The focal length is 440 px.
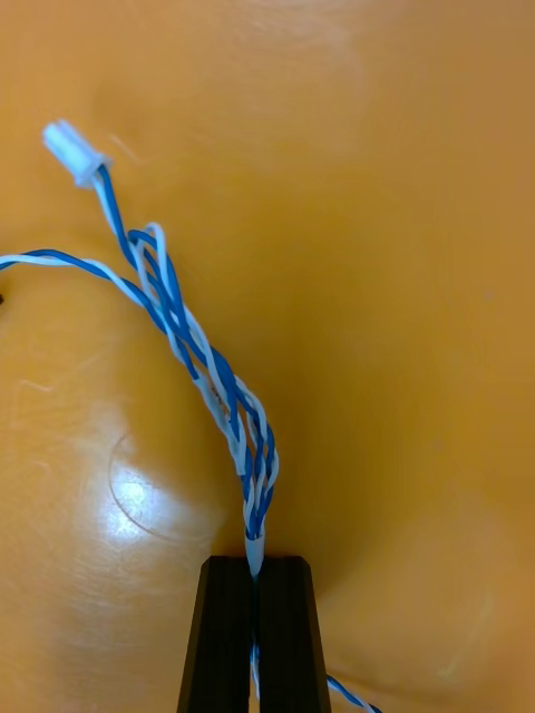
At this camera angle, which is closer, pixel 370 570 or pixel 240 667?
pixel 240 667

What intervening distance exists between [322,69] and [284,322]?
41 millimetres

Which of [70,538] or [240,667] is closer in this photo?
[240,667]

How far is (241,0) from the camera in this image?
6.4cm

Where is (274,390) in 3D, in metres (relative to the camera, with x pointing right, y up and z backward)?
(0.003, -0.007, -0.085)

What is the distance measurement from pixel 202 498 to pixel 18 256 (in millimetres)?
61

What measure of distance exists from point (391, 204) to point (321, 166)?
0.043ft

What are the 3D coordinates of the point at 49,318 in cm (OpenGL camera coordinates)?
(-4.0, 0.7, -8.4)

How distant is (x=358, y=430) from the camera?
8.7 cm

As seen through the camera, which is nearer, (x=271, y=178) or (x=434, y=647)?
(x=271, y=178)

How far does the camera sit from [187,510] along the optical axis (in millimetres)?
97

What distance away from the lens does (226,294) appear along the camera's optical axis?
3.14 inches

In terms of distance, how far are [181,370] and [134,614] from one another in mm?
69

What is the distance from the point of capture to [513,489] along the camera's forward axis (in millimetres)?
89

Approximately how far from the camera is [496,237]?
73 mm

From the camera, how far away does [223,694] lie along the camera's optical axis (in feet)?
0.235

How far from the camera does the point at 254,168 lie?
7.2cm

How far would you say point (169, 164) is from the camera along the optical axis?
73 millimetres

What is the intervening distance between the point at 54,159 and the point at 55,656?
0.412 ft

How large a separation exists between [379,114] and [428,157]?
0.034ft

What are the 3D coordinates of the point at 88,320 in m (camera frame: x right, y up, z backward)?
(-0.032, 0.007, -0.084)
